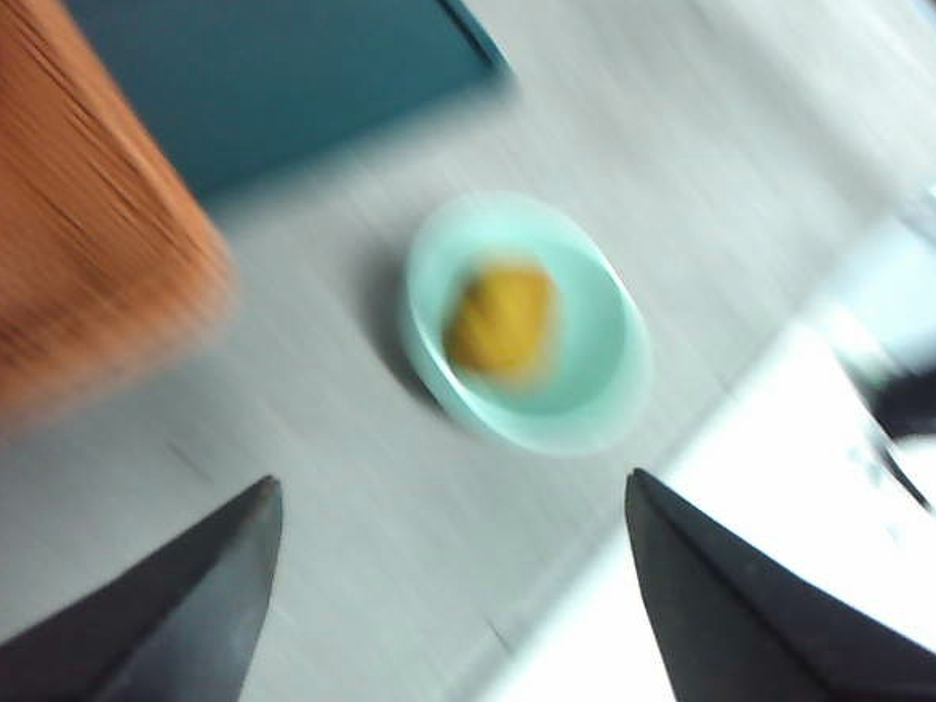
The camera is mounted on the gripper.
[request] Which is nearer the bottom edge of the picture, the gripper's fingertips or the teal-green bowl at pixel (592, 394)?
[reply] The gripper's fingertips.
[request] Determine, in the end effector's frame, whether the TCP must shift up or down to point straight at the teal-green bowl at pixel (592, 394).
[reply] Down.
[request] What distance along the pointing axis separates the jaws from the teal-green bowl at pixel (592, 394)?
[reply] About 22 cm.
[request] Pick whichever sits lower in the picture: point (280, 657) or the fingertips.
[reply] Point (280, 657).
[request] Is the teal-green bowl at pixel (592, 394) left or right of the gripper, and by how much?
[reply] 7 cm to the right.
